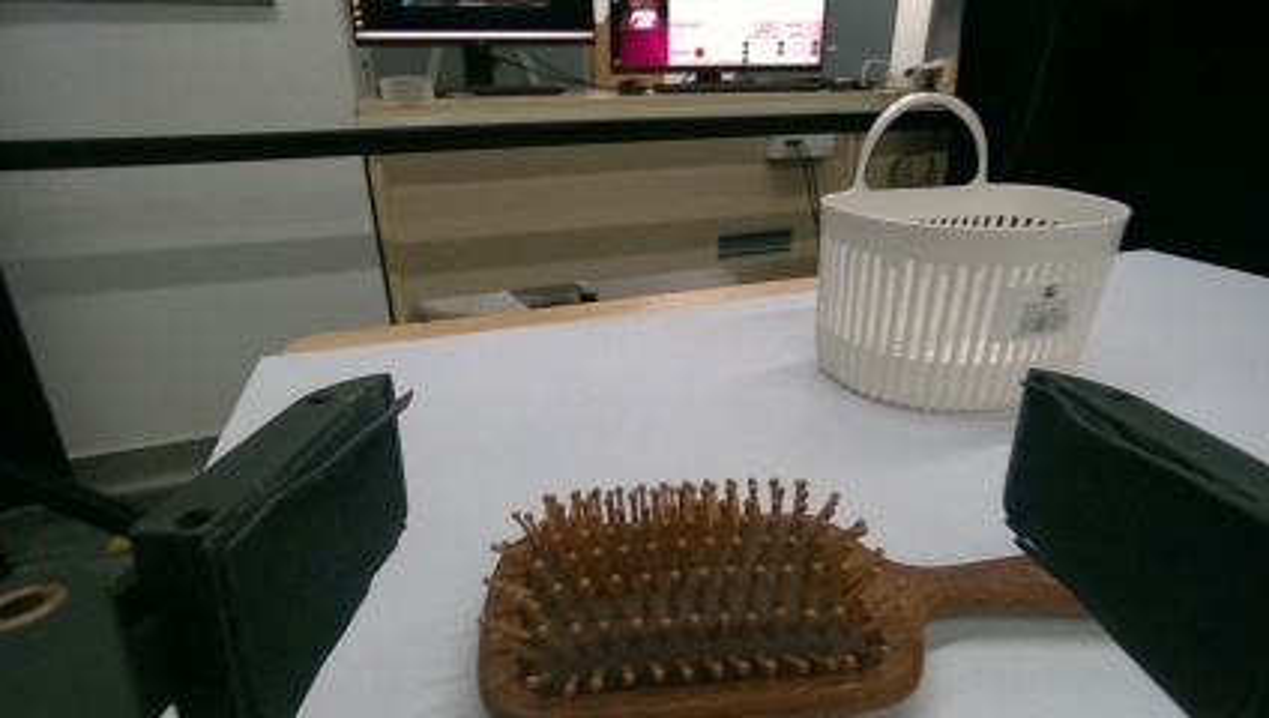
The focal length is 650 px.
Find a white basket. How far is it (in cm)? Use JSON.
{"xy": [962, 267], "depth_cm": 30.9}
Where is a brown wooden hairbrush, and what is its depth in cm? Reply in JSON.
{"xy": [683, 602], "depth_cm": 19.9}
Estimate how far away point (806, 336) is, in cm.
45.1
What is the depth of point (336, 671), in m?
0.200
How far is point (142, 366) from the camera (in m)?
1.319
